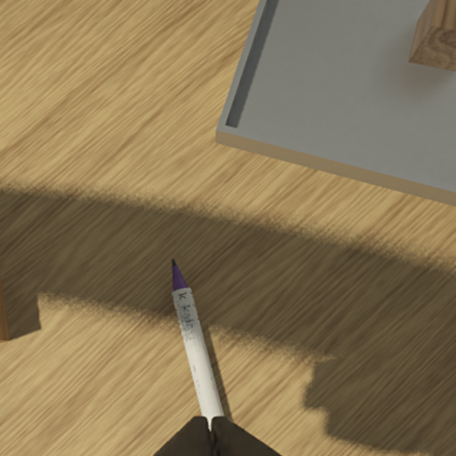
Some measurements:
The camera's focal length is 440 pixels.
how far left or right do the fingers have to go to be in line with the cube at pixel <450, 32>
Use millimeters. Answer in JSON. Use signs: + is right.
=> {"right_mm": 132}
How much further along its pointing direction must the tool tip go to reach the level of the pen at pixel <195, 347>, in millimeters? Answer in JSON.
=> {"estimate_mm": 89}
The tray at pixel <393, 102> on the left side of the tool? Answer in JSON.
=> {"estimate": false}
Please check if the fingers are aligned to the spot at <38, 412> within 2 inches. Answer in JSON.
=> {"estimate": false}
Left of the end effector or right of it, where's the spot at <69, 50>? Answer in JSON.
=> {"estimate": "left"}
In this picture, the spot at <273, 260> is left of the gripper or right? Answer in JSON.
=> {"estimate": "right"}
